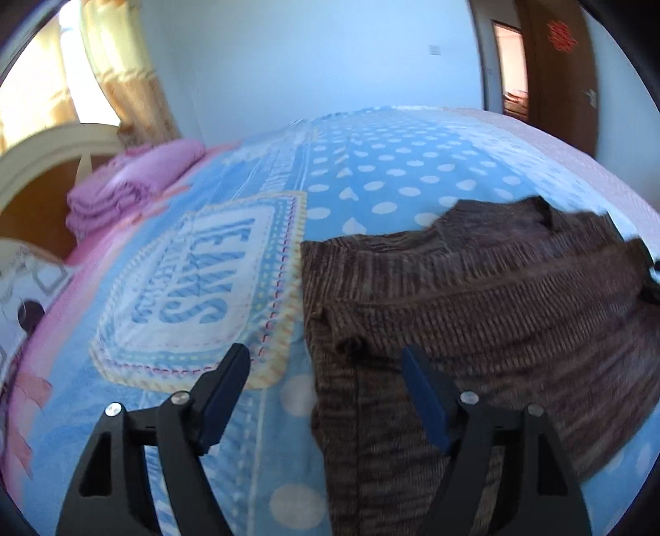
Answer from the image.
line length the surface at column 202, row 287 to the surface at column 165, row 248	15.7 cm
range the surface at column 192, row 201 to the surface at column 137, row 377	39.6 cm
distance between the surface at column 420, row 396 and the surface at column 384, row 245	17.3 cm
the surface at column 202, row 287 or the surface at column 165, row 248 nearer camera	the surface at column 202, row 287
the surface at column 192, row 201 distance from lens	46.2 cm
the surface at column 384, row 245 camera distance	23.5 cm
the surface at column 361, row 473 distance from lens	10.4 cm
